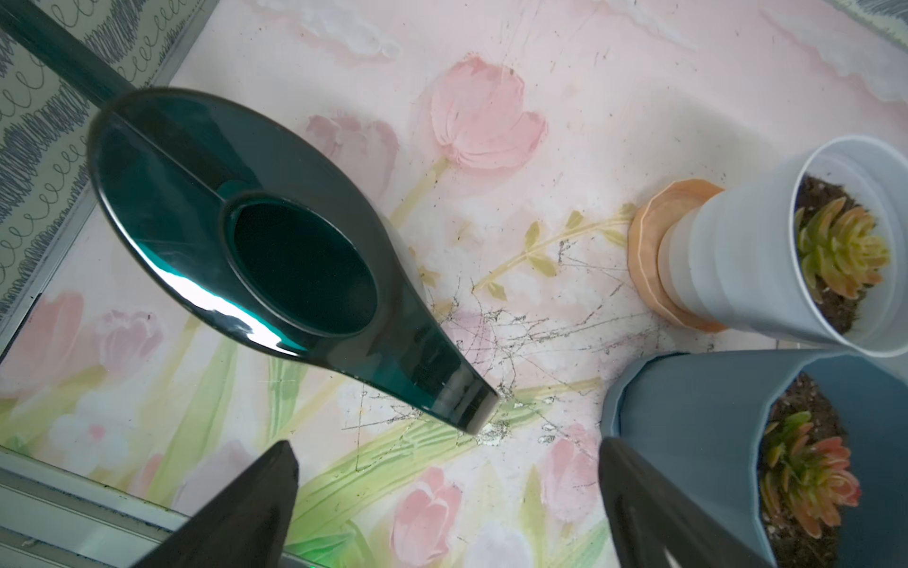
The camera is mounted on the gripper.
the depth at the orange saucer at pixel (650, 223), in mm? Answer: 305 mm
